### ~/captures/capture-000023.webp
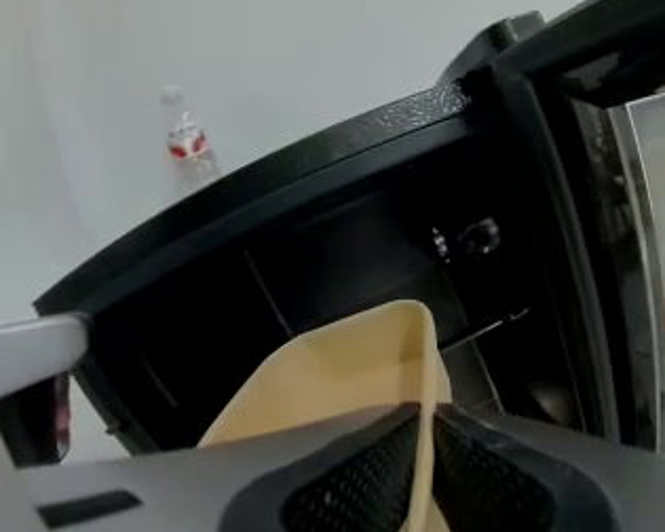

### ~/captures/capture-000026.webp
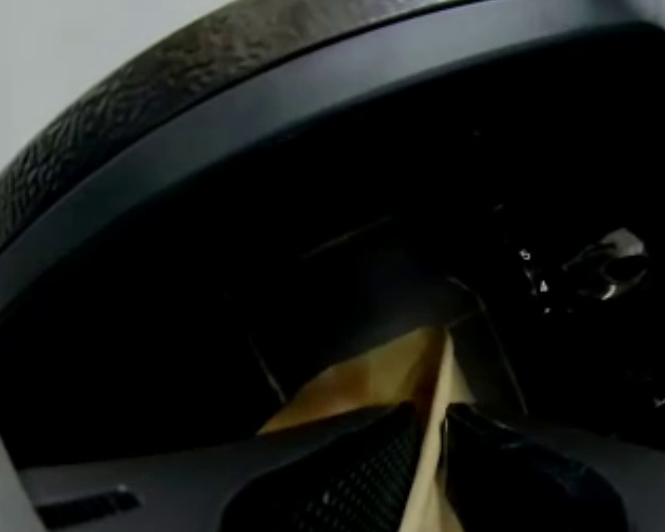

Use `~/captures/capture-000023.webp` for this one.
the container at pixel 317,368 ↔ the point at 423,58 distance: 50.1 centimetres
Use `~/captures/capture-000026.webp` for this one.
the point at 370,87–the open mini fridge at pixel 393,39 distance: 1.2 centimetres
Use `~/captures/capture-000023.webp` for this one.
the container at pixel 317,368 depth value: 20.9 centimetres
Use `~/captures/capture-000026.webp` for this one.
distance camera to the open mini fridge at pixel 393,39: 5.5 centimetres
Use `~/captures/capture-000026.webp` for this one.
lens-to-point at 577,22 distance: 4.7 centimetres
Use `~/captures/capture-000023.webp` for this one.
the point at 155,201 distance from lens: 54.3 centimetres
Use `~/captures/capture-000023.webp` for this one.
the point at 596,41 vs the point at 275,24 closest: the point at 596,41
